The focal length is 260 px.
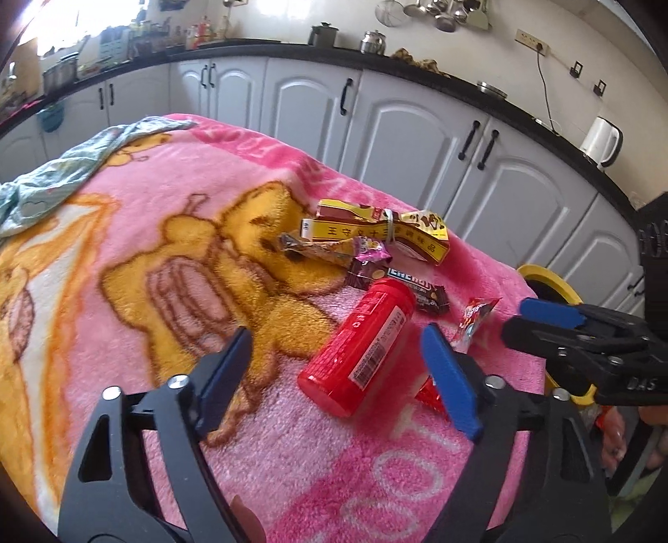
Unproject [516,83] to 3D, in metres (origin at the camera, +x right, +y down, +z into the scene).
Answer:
(0.809, -0.807, 0.698)

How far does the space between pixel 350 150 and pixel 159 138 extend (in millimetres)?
610

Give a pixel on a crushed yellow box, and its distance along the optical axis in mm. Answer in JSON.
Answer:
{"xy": [379, 235], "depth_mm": 216}

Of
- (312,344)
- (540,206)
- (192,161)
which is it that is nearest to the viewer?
(312,344)

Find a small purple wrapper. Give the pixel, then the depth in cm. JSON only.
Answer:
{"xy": [367, 253], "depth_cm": 19.6}

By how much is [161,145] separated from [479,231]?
0.844 meters

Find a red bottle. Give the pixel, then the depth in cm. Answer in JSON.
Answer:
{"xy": [358, 346], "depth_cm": 12.7}

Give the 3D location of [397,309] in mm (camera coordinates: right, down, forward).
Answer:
(38, 26, 150)

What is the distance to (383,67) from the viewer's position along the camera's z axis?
0.563 metres

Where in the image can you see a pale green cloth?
(62, 175)

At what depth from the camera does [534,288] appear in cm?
37.3

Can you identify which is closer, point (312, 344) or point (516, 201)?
point (312, 344)

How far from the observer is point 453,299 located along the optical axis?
0.203m

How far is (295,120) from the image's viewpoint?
830 millimetres

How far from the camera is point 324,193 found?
0.279 metres

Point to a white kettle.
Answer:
(599, 140)

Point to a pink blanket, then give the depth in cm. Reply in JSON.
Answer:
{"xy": [125, 234], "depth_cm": 17.9}

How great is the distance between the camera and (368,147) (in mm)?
760

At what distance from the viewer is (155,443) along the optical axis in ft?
0.284

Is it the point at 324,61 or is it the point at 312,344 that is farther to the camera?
the point at 324,61

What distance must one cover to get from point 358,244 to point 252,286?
0.086 m

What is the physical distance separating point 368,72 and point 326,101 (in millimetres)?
182

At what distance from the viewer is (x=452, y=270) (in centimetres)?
22.4
